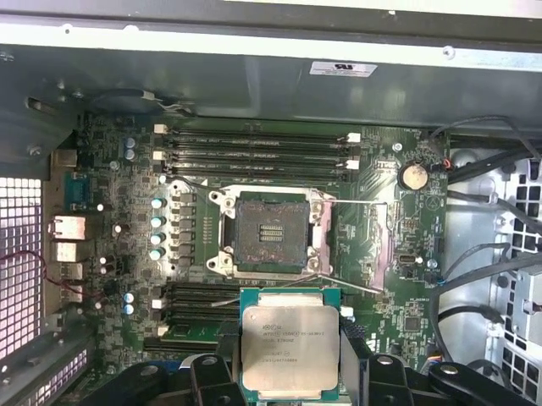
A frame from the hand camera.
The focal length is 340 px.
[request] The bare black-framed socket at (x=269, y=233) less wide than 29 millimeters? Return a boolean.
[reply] False
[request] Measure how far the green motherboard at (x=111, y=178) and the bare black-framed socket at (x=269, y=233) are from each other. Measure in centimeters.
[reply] 13.7 centimeters
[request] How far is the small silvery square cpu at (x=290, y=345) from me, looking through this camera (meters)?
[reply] 0.143 meters
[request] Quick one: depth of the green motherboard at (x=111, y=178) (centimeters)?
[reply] 27.3 centimeters
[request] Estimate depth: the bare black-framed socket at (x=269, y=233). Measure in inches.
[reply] 10.8 inches
